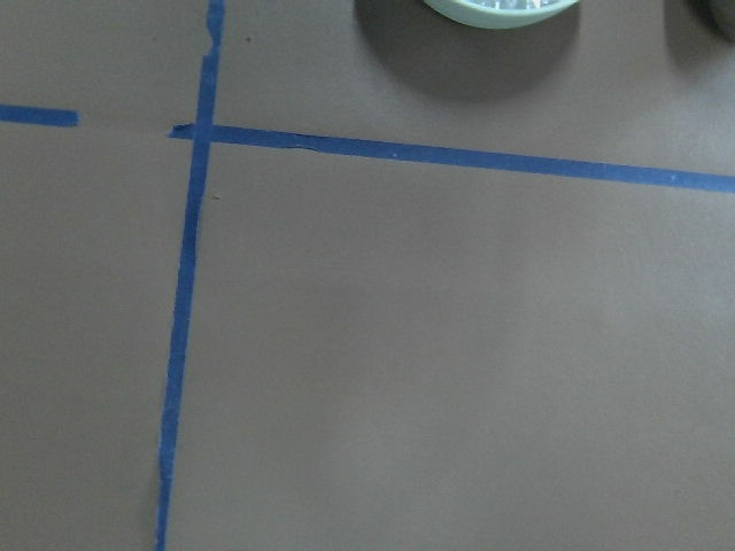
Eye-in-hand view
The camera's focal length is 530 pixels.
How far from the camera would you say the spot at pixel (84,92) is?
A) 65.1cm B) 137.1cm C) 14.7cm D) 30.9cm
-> D)
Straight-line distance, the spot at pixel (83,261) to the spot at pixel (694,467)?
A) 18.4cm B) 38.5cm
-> B)
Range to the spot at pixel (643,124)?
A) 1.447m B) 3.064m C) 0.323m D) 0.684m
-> C)
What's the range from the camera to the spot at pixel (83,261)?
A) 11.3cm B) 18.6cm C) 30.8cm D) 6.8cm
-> C)
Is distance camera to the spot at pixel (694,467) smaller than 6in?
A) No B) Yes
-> A)
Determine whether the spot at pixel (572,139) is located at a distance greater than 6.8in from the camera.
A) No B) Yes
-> B)
